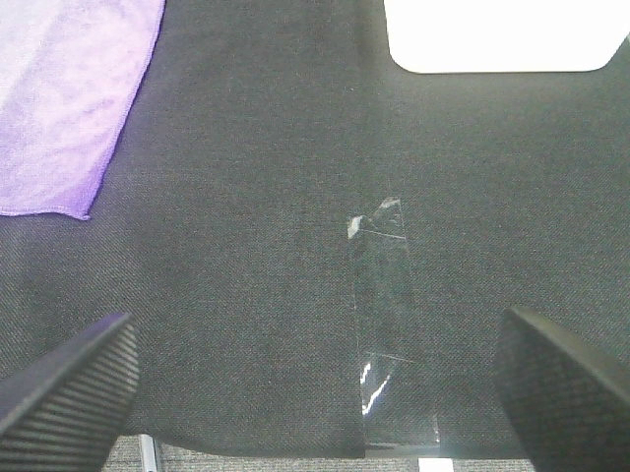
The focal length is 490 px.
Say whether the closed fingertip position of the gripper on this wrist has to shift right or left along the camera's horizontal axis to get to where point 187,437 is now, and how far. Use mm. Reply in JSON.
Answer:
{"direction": "left", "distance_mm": 79}

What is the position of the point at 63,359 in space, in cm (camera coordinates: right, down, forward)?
(-4.7, 2.6, 9.2)

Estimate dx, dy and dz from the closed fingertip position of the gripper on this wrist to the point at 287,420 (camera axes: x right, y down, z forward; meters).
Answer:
(-0.017, 0.095, 0.190)

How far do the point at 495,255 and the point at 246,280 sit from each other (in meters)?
0.188

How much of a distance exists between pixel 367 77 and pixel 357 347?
26.8cm

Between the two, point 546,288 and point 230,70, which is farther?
point 230,70

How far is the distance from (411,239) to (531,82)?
219mm

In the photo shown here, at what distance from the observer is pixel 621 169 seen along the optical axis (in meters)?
0.417

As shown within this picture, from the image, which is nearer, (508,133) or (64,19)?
(508,133)

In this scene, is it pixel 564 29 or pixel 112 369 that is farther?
pixel 564 29

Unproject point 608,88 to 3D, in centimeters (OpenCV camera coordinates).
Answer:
(27.7, -12.3, 46.9)

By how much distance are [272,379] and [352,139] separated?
0.218 meters

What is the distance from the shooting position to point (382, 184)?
409mm

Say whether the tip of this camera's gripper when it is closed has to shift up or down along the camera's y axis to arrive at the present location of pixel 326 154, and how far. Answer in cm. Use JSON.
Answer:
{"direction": "up", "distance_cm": 8.7}

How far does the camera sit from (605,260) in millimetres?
371

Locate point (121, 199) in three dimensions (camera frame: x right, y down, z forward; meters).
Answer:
(-0.157, -0.016, 0.400)

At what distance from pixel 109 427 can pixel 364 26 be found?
19.37 inches

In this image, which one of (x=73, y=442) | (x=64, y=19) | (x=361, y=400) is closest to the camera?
(x=73, y=442)

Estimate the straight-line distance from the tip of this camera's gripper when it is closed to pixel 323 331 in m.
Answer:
0.225

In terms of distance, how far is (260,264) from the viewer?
36.9cm

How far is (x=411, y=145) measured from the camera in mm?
432

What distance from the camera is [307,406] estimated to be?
1.031 feet

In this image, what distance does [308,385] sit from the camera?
32.1cm

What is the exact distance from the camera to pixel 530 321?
0.107 metres

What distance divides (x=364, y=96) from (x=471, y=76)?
10.8 centimetres

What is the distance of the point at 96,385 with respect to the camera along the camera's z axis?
0.099 m

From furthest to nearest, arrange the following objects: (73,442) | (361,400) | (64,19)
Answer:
1. (64,19)
2. (361,400)
3. (73,442)
